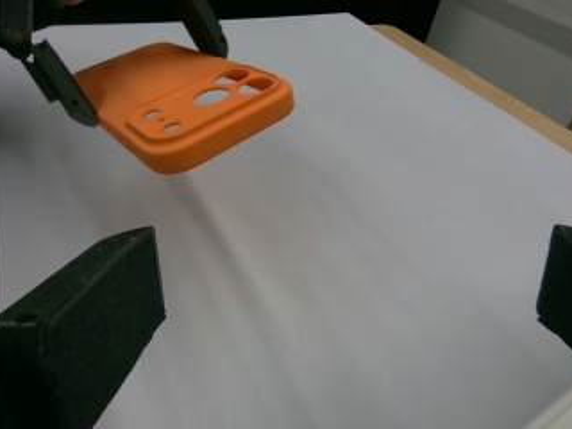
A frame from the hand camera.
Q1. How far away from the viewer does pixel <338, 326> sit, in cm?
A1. It's roughly 22.5 cm from the lens.

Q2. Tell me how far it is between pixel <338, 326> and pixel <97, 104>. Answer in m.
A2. Looks like 0.175 m.

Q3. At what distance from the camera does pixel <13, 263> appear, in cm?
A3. Looks like 24.2 cm.

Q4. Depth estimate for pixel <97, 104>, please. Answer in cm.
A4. Somewhere near 20.2 cm.

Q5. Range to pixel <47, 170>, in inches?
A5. About 12.0 in.

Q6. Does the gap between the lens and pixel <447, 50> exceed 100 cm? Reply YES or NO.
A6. YES

